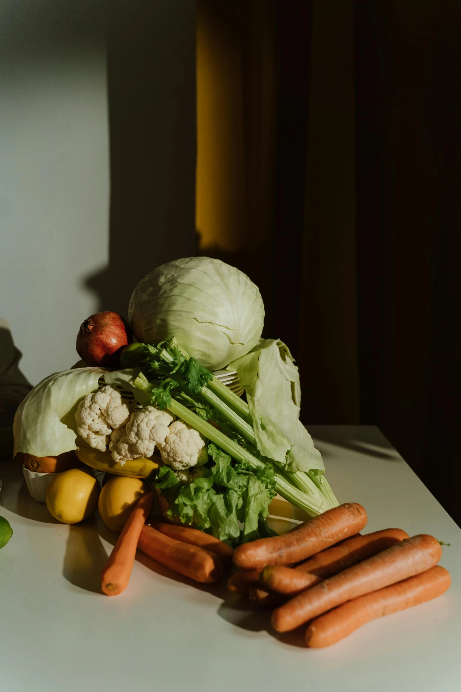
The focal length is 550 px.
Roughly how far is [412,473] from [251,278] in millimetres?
709

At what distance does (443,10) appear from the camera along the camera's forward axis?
154 centimetres

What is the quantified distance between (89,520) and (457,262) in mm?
1230

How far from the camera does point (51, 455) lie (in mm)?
1049

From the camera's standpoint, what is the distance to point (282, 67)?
1614mm

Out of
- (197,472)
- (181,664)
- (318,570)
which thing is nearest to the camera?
(181,664)

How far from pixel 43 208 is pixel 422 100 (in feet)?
3.84

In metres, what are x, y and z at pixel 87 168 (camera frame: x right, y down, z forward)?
(-0.44, -0.54, 1.66)

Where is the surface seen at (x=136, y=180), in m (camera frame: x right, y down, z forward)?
(-0.29, -0.51, 1.69)

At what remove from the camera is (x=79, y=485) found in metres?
1.05

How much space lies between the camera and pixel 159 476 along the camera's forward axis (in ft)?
3.34

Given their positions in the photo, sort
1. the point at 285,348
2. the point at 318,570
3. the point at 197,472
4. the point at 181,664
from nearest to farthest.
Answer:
the point at 181,664
the point at 318,570
the point at 197,472
the point at 285,348

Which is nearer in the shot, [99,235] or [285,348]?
[285,348]

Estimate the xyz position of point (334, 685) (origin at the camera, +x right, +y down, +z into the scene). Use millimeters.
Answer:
(129, 419, 674)

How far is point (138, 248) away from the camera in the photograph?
1728mm

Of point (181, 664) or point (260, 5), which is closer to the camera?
point (181, 664)

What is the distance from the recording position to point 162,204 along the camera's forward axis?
1.71 m

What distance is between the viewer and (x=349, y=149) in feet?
5.29

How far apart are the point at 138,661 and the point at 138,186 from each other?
135cm

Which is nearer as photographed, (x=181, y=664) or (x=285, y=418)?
(x=181, y=664)

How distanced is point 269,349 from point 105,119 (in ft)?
3.16

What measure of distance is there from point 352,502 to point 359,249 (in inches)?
35.3

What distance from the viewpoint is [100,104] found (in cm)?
163
